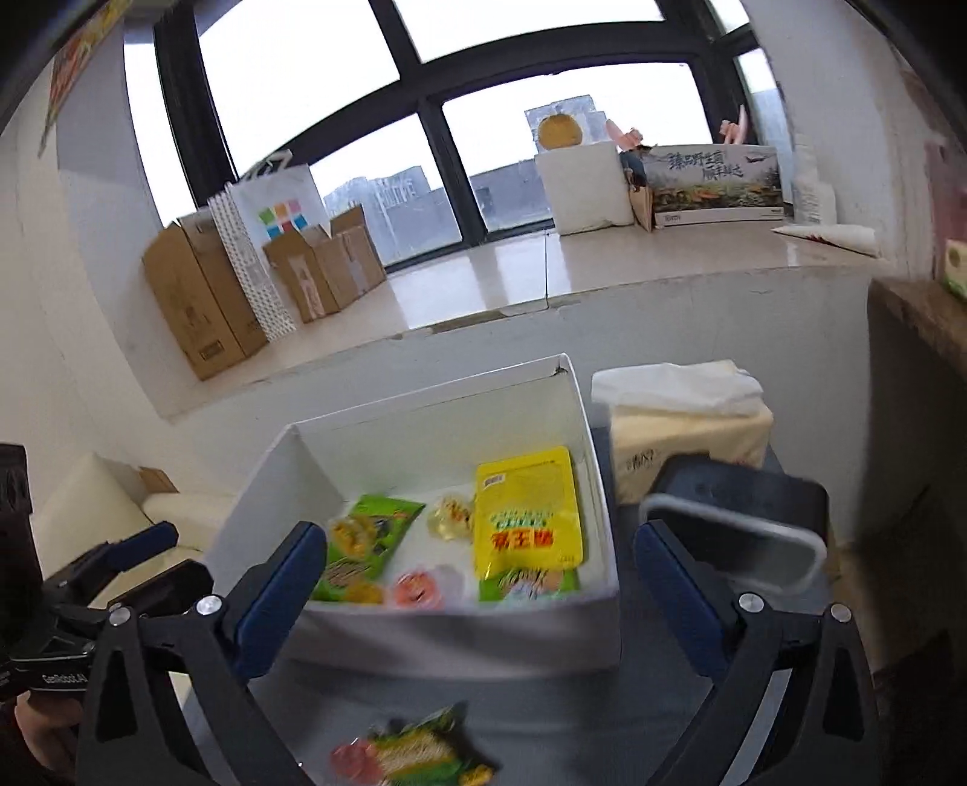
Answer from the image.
[request] Do you know how wide the yellow packet near (x=525, y=514) is?
a: 0.9 inches
b: 3.3 inches
c: 1.7 inches
[reply] b
[request] How far is the white box near (x=417, y=446) located from the yellow packet near (x=525, y=514)?
a: 3.0 inches
b: 8.1 inches
c: 4.9 inches
[reply] c
